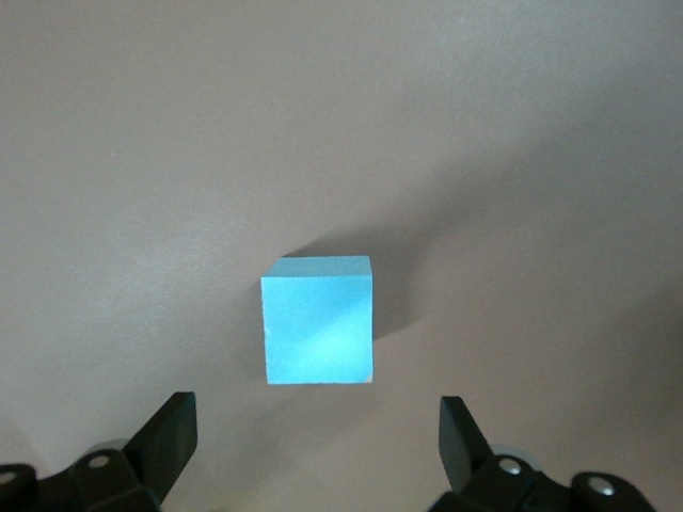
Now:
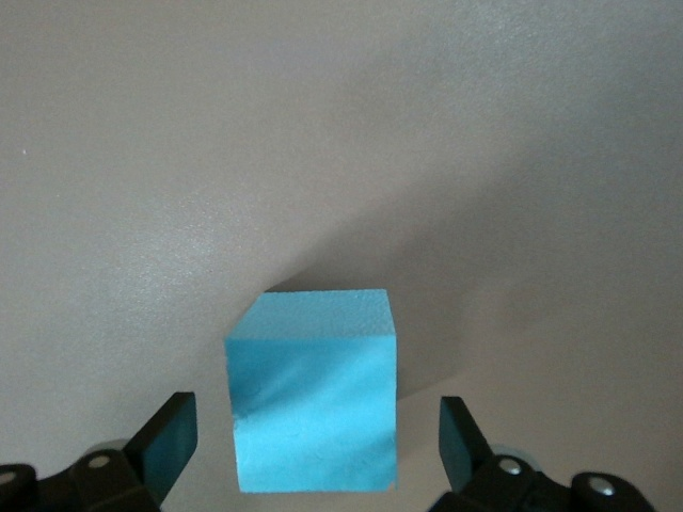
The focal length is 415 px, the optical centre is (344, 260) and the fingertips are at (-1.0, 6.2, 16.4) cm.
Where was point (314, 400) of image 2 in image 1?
[318, 319]
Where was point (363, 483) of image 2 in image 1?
[350, 378]
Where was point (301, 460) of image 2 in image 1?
[309, 361]
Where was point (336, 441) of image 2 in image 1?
[332, 348]
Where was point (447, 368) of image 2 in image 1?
[414, 315]
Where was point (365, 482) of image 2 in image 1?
[351, 377]
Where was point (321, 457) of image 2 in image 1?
[322, 359]
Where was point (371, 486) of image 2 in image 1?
[355, 381]
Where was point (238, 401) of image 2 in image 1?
[269, 319]
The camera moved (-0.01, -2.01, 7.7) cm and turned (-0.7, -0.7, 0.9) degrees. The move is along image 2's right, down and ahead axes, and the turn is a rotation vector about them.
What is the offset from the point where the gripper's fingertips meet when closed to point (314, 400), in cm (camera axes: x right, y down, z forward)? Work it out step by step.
In image 1: (318, 319)
Lens distortion: small
With the camera's turn undone = (318, 319) rotated by (0.7, 0.7, -0.9) degrees = (324, 314)
Parallax in y = 314 - 400 = -86 px
Pixels from centre = 314 - 260 = 54 px
Depth = (focal length * move down - pixels from centre * move ahead) / parallax = (415 * (-2.01) - 54 * 7.7) / (-86) = (-834.15 - 415.8) / (-86) = -1249.95 / (-86) = 14.5 cm
Right of the camera = (x - centre x) * depth / focal length = (314 - 344) * 14.5 / 415 = -1.0 cm
Down from the camera = (y - centre y) * depth / focal length = (400 - 260) * 14.5 / 415 = 4.9 cm
From the fingertips = (right, down, depth) - fingertips = (-1.0, 4.9, 14.5) - (-1.0, 6.2, 16.4) = (0.0, -1.3, -1.9) cm
Would the fingertips close on that exact spot? maybe
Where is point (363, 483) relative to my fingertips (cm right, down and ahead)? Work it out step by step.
In image 1: (350, 378)
Lens distortion: small
With the camera's turn undone = (350, 378) rotated by (0.7, 0.7, -0.9) degrees = (357, 372)
Parallax in y = 372 - 483 = -111 px
Pixels from centre = 372 - 260 = 112 px
Depth = (focal length * move down - pixels from centre * move ahead) / parallax = (415 * (-2.01) - 112 * 7.7) / (-111) = (-834.15 - 862.4) / (-111) = -1696.55 / (-111) = 15.3 cm
Right of the camera = (x - centre x) * depth / focal length = (363 - 344) * 15.3 / 415 = 0.7 cm
Down from the camera = (y - centre y) * depth / focal length = (483 - 260) * 15.3 / 415 = 8.2 cm
From the fingertips = (right, down, depth) - fingertips = (0.7, 8.2, 15.3) - (-1.0, 6.2, 16.4) = (1.7, 2.0, -1.1) cm
Would the fingertips close on that exact spot? no
